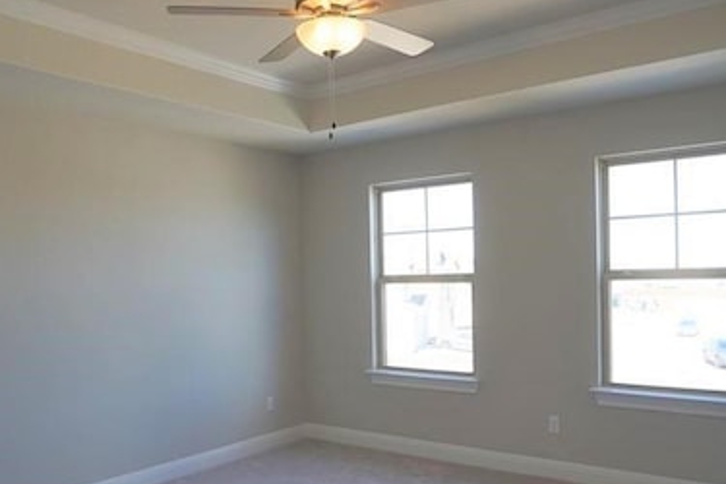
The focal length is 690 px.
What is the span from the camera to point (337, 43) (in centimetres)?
276

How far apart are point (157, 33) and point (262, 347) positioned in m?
2.55

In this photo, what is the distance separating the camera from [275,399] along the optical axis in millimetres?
5435

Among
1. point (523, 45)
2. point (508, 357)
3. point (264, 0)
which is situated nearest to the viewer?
point (264, 0)

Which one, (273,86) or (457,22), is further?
(273,86)

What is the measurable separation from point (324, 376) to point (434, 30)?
2.94 m

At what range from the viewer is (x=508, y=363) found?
4713mm

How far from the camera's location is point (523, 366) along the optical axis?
465 cm

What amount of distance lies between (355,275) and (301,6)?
119 inches

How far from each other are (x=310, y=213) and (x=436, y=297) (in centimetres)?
131

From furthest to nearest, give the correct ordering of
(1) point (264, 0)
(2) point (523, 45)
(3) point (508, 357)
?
(3) point (508, 357) → (2) point (523, 45) → (1) point (264, 0)

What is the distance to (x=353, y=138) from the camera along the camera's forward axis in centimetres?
519

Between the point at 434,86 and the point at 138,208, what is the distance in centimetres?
204

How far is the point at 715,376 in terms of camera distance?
405 centimetres

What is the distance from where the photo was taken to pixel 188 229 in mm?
4810

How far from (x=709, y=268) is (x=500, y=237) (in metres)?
1.27

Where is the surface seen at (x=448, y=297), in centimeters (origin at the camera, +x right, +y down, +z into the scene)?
(62, 41, 508)

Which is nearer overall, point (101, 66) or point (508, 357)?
point (101, 66)

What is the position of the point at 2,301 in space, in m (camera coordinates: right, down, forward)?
(-1.99, 0.32, 3.70)

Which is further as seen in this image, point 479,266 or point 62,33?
point 479,266

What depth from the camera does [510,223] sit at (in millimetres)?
4724

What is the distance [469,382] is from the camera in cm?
485

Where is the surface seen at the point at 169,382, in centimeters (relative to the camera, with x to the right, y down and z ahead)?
(-132, 96, 459)
